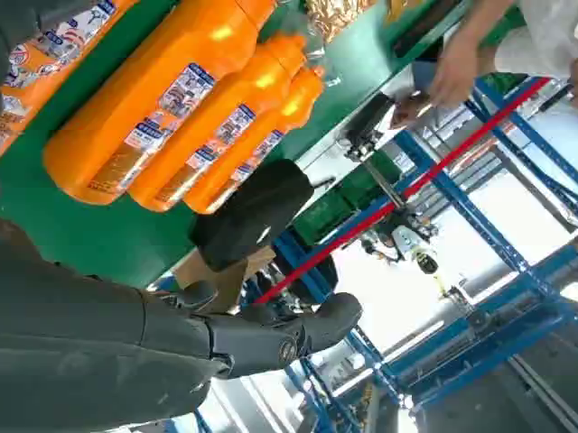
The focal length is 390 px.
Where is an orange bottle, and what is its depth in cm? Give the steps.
Pixel: (236, 166)
Opposite edges: (197, 211), (321, 77)
Span in the image = sqrt((321 - 197)**2 + (211 - 77)**2) = 183 px
Actual span ~ 27.0 cm
Depth = focal length * actual span / span in the image = 390 * 27.0 / 183 = 57.5 cm
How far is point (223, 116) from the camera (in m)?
0.45
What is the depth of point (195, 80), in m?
0.36
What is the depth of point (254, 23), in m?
0.35
